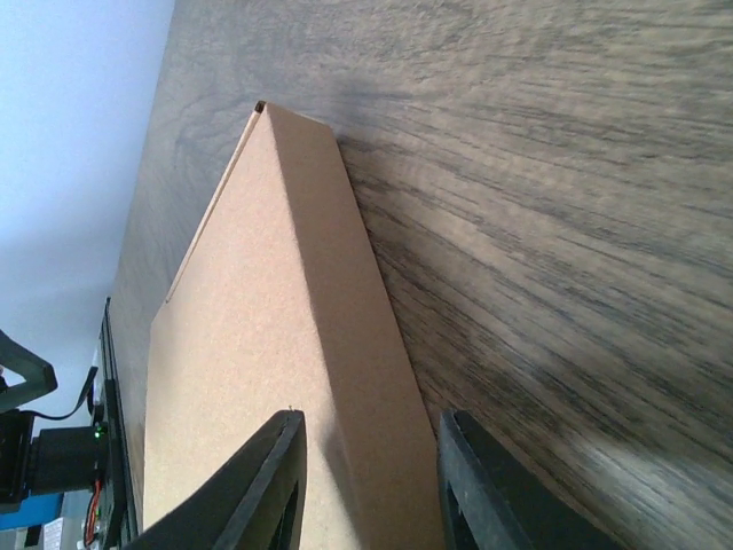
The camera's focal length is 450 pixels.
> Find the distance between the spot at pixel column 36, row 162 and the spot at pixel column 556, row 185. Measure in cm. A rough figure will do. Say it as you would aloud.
Seventy-one centimetres
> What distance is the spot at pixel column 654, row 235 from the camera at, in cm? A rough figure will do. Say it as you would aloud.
Eight centimetres
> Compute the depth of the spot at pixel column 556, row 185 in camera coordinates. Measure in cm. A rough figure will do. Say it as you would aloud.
Ten centimetres
